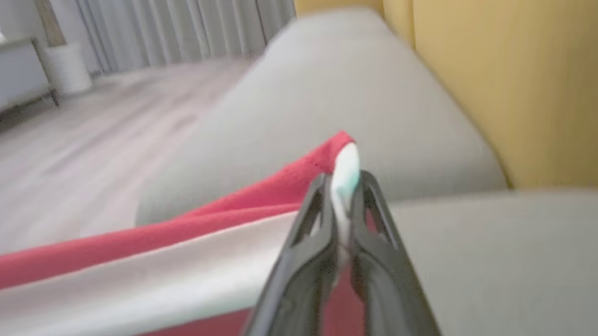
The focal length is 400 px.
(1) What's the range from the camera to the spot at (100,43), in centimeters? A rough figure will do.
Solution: The camera is 376 cm from the spot at (100,43).
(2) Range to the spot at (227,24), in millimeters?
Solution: Its depth is about 3569 mm.
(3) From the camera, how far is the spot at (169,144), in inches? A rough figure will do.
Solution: Roughly 72 in from the viewpoint.
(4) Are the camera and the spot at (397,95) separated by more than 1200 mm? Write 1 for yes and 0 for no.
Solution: 0
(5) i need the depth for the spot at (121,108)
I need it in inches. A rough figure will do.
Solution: Depth: 102 in.
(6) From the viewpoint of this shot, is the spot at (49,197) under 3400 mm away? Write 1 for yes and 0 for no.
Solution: 1
